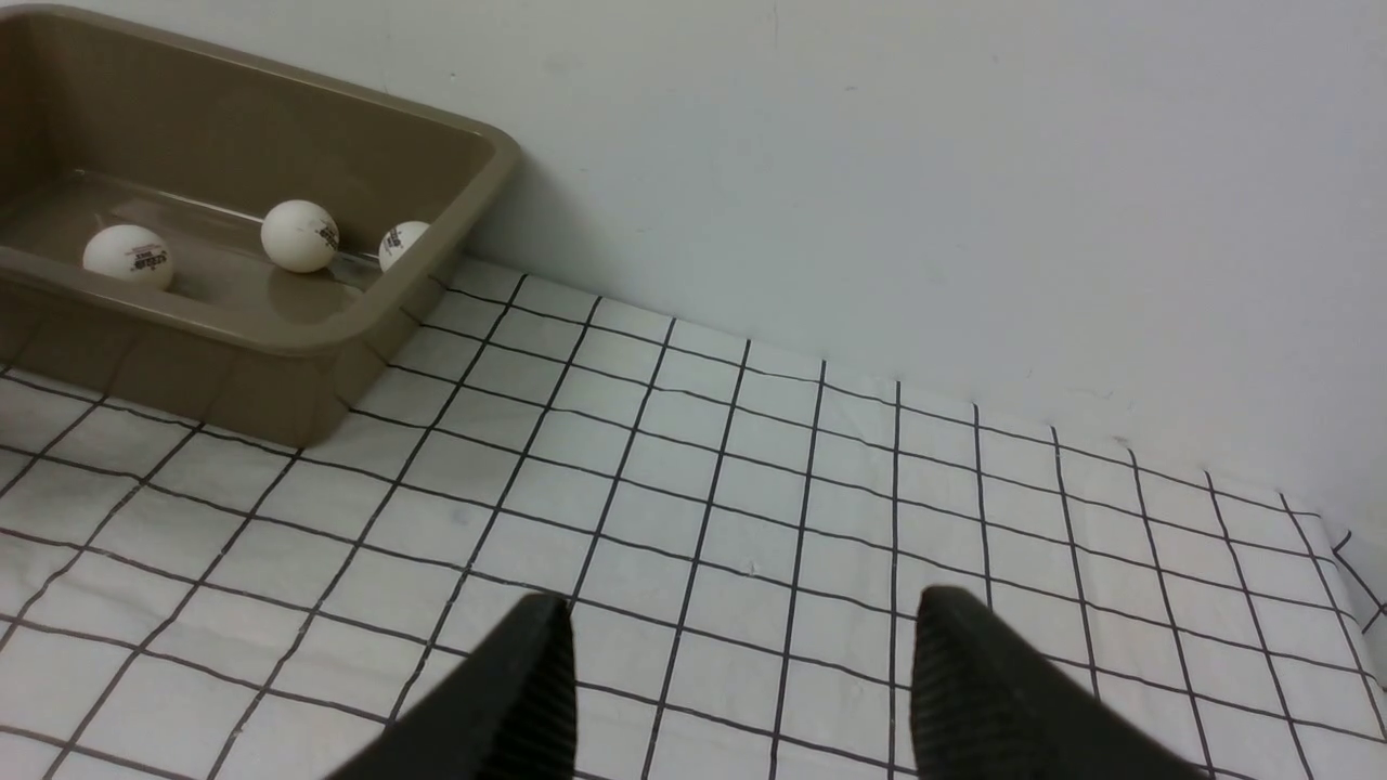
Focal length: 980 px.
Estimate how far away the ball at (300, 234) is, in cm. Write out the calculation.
Real size ≈ 3.9 cm
Edges: (300, 200), (300, 272)
Size in the image = 272 - 200 = 72 px
Depth = focal length * real size / size in the image = 980 * 3.9 / 72 = 53.1 cm
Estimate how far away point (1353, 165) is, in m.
0.48
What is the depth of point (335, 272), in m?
0.56
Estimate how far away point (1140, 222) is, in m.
0.51
